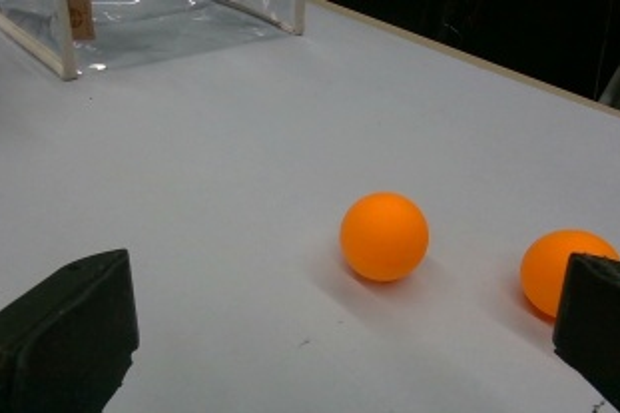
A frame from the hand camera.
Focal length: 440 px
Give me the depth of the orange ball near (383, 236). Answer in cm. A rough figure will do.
18
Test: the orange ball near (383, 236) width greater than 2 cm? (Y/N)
Y
